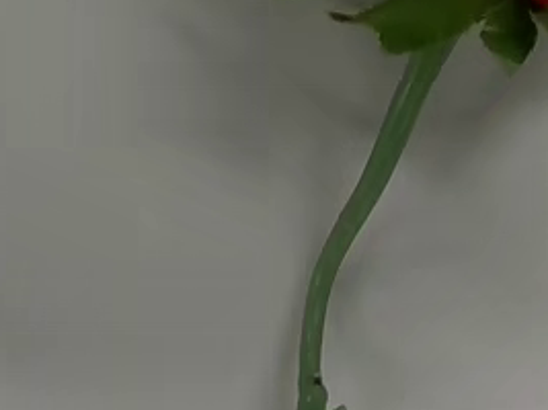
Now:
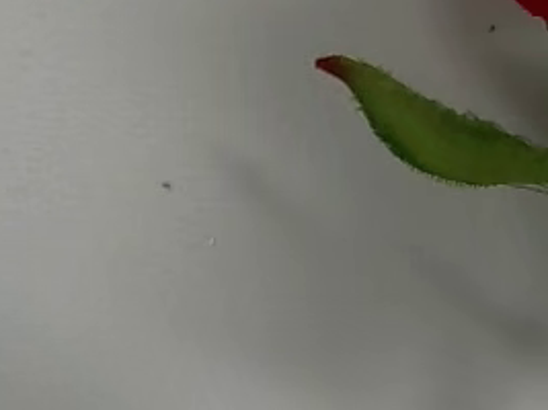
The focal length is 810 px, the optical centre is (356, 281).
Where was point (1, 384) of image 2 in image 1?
[42, 164]
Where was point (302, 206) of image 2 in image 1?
[217, 46]
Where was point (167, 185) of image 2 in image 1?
[136, 37]
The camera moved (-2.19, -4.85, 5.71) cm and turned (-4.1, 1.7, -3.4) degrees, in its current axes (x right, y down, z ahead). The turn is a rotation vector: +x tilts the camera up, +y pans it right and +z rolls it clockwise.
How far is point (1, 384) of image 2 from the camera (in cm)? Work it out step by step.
In image 1: (42, 164)
Lens distortion: small
Corrected for the turn = (42, 164) rotated by (4.1, -1.7, 3.4) degrees = (19, 83)
Shift in y = 83 − 384 = -301 px
Pixels from centre = 83 − 281 = -198 px
Depth = (focal length × move down − pixels from centre × move ahead) ÷ shift = (810 × (-4.85) − (-198) × 5.71) ÷ (-301) = (-3928.5 − (-1130.58)) ÷ (-301) = -2797.92 ÷ (-301) = 9.3 cm
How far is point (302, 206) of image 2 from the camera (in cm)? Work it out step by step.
In image 1: (217, 46)
Lens distortion: small
Corrected for the turn = (217, 46) rotated by (4.1, -1.7, 3.4) degrees = (205, -29)
Shift in y = -29 − 206 = -235 px
Pixels from centre = -29 − 281 = -310 px
Depth = (focal length × move down − pixels from centre × move ahead) ÷ shift = (810 × (-4.85) − (-310) × 5.71) ÷ (-235) = (-3928.5 − (-1770.1)) ÷ (-235) = -2158.4 ÷ (-235) = 9.2 cm
